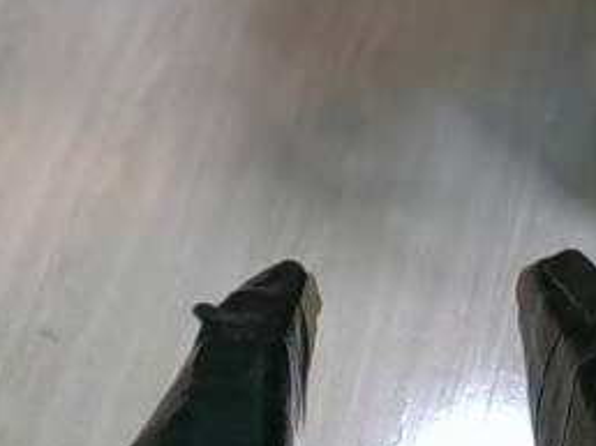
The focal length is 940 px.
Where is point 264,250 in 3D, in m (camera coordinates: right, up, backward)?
(-0.025, -0.020, -0.720)

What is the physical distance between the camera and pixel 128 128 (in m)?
0.755

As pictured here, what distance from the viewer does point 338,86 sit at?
0.770 meters

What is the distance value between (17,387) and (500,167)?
0.402 m

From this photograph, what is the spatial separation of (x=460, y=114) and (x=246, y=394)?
0.707m

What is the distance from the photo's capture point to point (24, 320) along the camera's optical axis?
70.3cm

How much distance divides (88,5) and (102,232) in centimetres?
20.6

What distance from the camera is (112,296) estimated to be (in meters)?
0.708

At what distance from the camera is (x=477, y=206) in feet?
2.407

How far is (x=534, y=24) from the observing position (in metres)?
0.795

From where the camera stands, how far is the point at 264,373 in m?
0.079

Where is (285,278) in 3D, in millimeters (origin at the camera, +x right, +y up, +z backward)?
(-1, -6, -103)

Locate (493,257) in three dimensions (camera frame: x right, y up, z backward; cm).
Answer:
(15.1, -2.6, -72.0)

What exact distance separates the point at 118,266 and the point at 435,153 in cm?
26.3

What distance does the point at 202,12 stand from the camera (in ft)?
2.606

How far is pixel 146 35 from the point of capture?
0.786 meters

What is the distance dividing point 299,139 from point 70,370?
9.76 inches

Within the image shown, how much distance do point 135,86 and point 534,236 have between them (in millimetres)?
342
